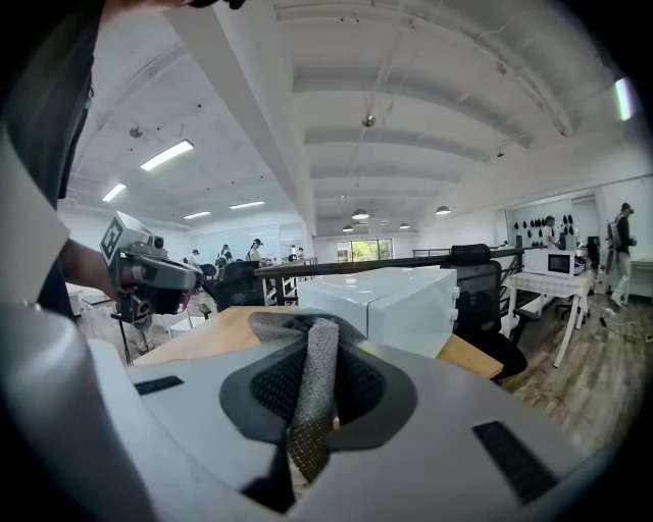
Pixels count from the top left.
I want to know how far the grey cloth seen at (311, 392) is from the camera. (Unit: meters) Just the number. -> 0.08
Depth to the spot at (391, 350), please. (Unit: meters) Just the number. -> 0.07
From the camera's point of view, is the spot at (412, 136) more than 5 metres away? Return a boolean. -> False
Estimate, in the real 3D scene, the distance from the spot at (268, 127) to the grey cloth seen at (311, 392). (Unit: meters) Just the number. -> 1.56
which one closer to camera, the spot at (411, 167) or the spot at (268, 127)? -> spot at (268, 127)
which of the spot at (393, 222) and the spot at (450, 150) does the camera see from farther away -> spot at (393, 222)
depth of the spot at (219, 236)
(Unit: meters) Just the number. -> 5.59
